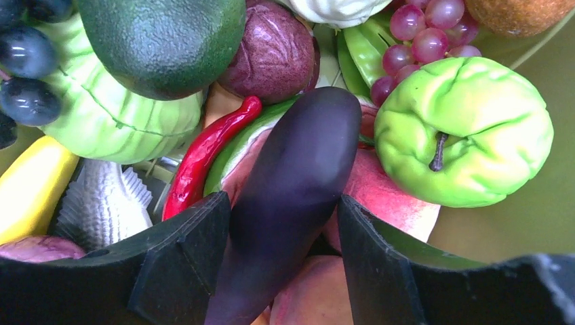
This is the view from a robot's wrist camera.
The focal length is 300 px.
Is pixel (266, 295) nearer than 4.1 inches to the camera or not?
No
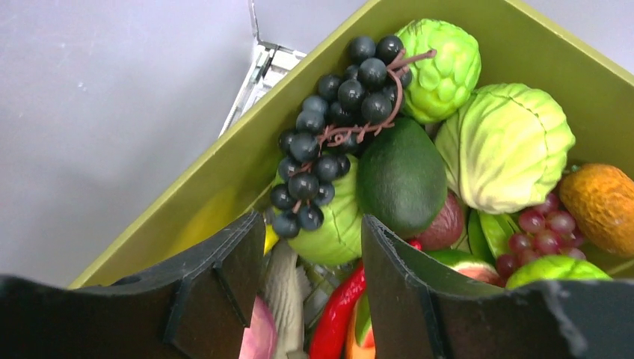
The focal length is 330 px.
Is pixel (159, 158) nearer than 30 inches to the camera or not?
Yes
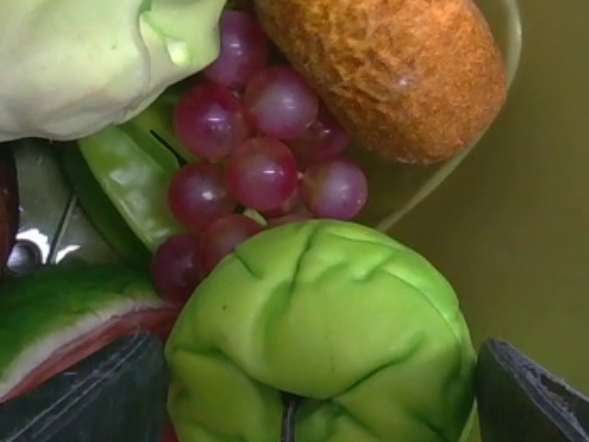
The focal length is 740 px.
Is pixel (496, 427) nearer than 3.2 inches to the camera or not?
No
